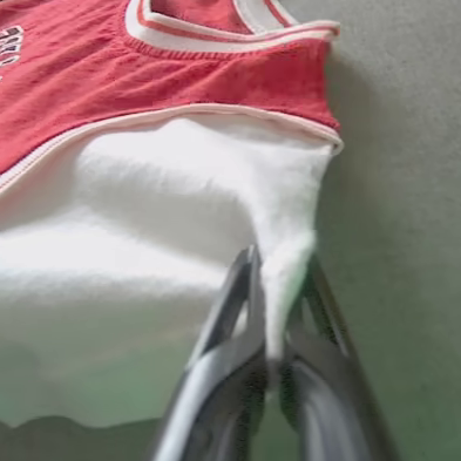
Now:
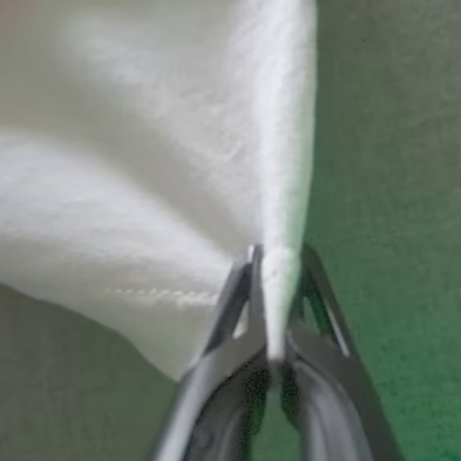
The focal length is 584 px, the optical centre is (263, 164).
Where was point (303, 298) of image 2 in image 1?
on the gripper
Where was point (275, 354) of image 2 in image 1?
on the gripper
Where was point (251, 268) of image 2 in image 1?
on the gripper
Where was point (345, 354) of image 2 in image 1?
on the gripper
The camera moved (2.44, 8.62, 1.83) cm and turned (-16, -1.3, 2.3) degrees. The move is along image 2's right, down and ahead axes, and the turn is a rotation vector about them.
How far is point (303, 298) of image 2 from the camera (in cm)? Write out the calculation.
Same point in image 1: it moves with the camera, so can't triangulate
Depth by eye ≈ 9.7 cm
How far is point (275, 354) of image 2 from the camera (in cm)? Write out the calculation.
Same point in image 1: it moves with the camera, so can't triangulate
Depth by eye ≈ 8.2 cm
